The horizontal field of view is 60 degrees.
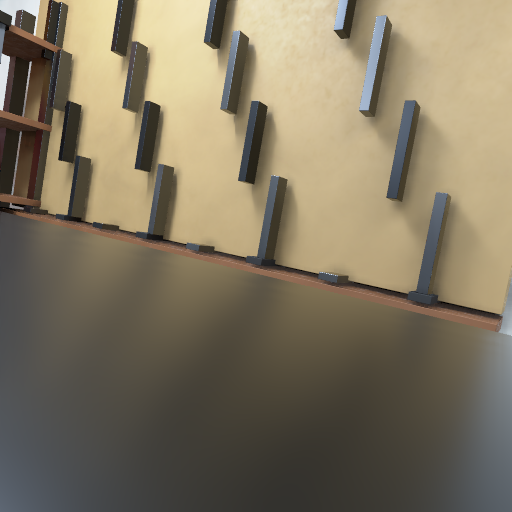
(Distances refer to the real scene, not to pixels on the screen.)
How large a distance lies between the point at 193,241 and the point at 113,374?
196.6 cm

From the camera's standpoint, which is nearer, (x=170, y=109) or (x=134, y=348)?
(x=134, y=348)

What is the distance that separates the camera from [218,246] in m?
2.180

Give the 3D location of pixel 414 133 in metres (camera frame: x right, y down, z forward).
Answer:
(0.594, -0.459, 1.671)

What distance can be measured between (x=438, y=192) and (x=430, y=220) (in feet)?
0.329

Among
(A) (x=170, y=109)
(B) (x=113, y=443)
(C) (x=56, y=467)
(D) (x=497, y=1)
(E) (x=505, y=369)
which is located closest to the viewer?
(C) (x=56, y=467)

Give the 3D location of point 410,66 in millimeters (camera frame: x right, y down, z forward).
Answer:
(597, -732, 1724)

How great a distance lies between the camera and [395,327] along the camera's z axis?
0.722 metres

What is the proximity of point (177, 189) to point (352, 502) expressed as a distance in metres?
2.222

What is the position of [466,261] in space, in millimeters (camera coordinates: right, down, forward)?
(752, 20, 1593)

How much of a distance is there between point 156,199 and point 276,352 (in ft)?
6.363

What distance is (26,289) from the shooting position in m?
0.532

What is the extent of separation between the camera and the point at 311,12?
77.14 inches

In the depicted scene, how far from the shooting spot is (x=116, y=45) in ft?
8.165

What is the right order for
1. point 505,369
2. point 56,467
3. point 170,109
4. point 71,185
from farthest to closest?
point 71,185, point 170,109, point 505,369, point 56,467

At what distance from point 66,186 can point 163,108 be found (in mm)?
896

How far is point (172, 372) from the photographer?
0.342m

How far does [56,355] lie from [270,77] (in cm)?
195.6

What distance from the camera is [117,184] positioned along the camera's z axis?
2583mm

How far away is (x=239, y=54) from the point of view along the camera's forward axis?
2.065 metres

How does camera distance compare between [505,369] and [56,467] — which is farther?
[505,369]

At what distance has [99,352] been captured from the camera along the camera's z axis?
0.358 meters

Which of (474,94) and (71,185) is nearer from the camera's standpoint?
(474,94)
